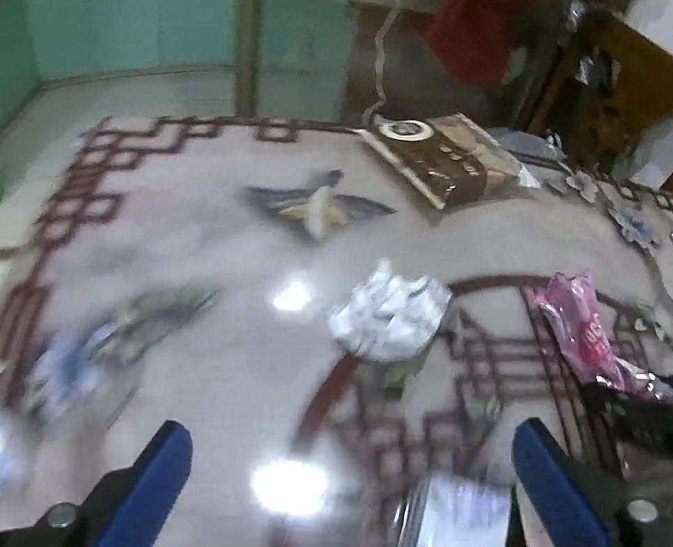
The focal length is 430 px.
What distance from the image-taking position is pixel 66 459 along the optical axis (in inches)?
7.99

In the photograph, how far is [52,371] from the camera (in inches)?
9.35

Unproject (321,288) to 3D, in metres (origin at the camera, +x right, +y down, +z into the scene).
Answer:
(-0.011, 0.010, 0.311)

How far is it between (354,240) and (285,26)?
27.57 inches

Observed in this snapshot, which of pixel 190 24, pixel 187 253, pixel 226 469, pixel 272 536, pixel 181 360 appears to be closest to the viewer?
pixel 272 536

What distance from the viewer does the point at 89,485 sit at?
197 millimetres

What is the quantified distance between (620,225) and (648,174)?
0.299 m

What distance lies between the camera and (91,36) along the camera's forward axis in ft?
5.993

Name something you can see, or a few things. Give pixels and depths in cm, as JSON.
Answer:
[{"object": "crumpled white paper ball", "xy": [389, 314], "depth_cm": 25.4}, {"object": "wooden chair", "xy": [657, 104], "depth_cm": 55.7}, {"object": "wrapper", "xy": [578, 322], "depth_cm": 27.9}]

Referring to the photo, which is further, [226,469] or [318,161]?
[318,161]

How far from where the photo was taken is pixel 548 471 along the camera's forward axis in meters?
0.088

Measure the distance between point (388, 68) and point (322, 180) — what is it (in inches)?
23.56

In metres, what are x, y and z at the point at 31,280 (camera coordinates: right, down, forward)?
(-0.242, 0.001, 0.280)

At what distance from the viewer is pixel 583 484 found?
0.248 feet

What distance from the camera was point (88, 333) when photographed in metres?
0.260

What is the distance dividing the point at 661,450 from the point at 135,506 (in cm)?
24.2

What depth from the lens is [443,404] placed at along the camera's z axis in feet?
0.859

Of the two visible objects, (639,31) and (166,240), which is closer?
(166,240)
